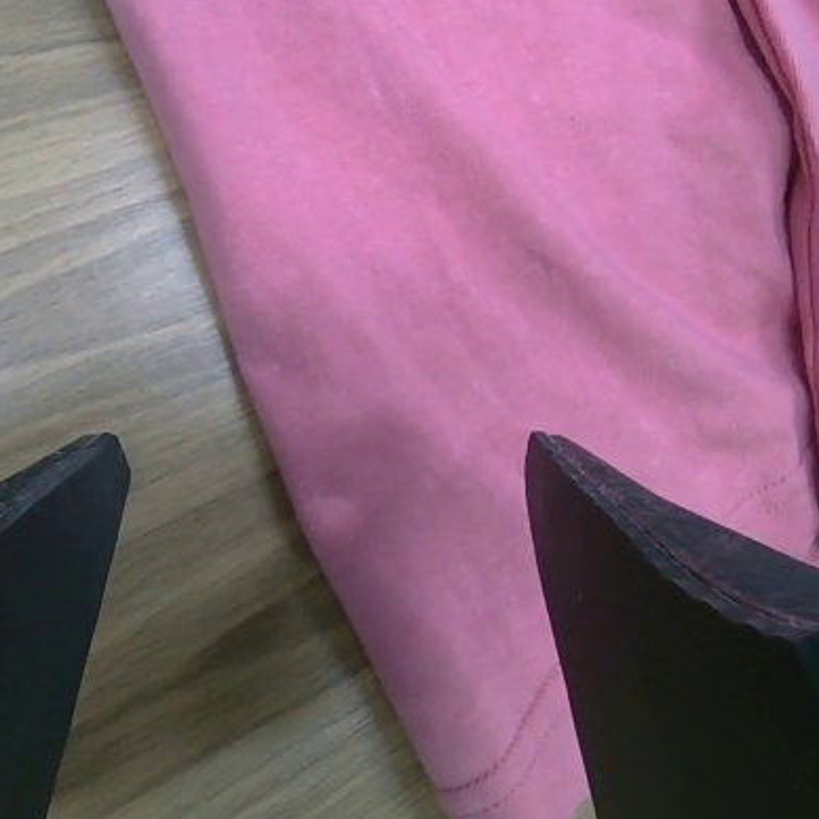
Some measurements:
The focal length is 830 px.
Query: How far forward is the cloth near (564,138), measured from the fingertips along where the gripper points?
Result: 83 mm
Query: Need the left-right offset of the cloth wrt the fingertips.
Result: right by 56 mm
